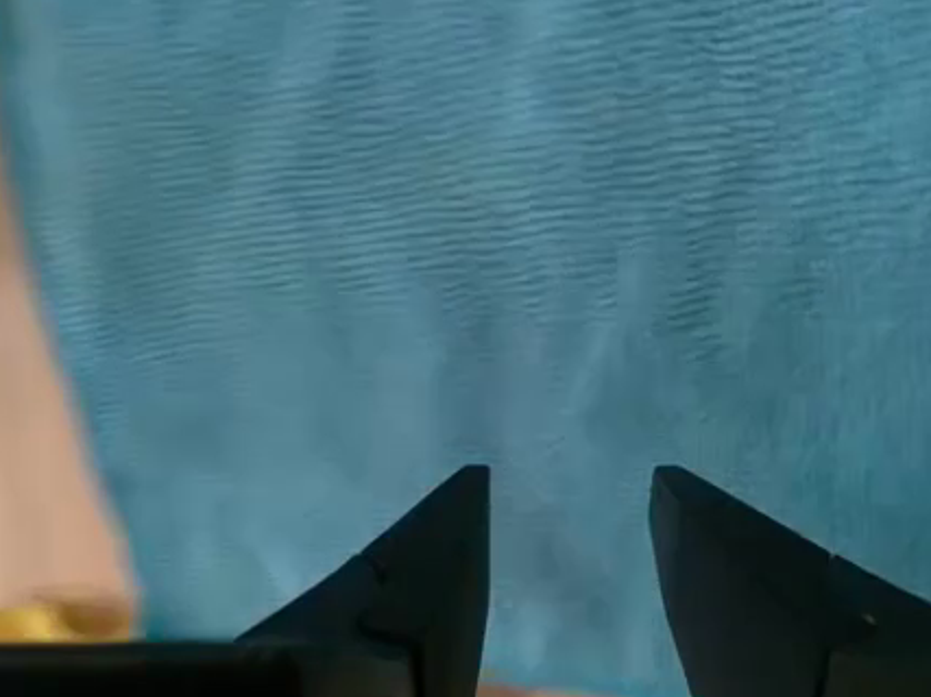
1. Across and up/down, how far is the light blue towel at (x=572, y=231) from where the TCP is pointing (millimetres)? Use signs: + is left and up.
(1, 37)
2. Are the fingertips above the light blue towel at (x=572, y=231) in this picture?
no
